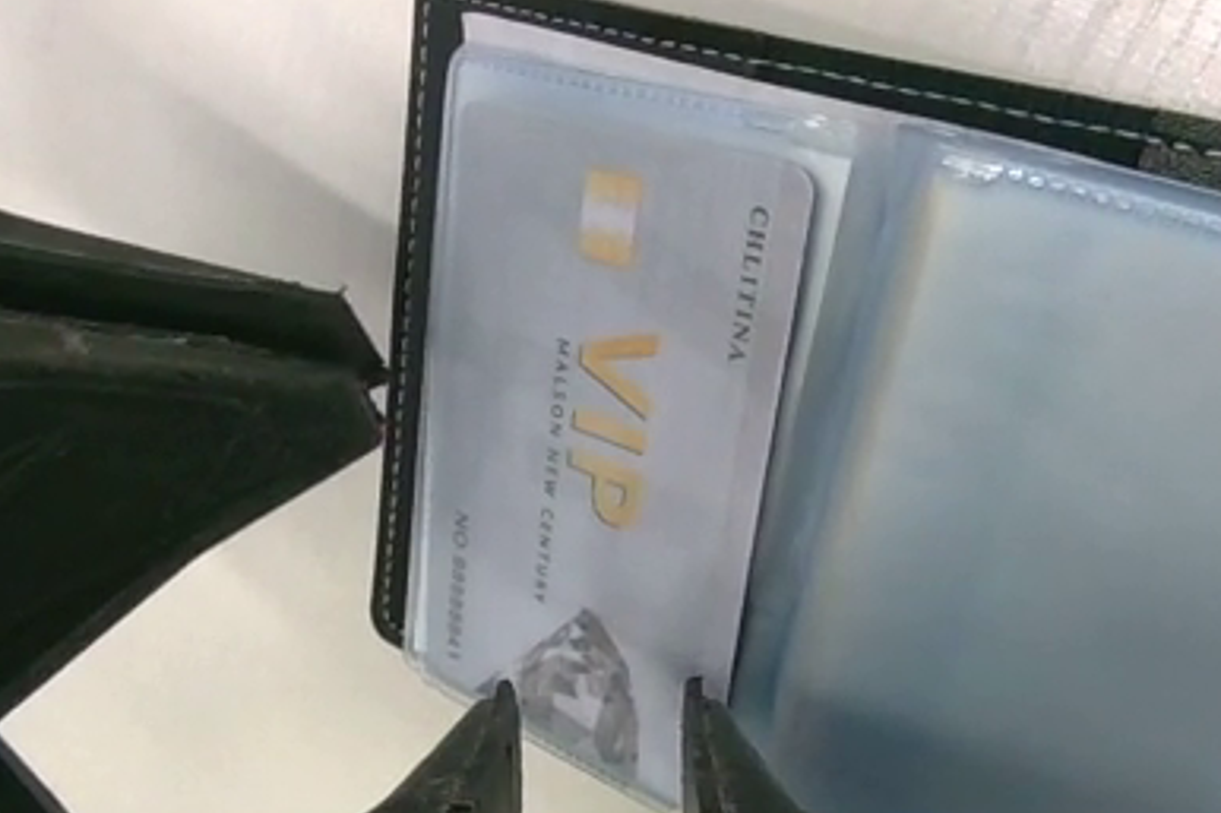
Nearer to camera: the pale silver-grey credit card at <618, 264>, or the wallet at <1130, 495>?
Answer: the wallet
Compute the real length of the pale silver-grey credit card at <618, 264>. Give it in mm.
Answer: 89 millimetres
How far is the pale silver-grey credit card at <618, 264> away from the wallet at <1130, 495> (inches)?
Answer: 2.7 inches
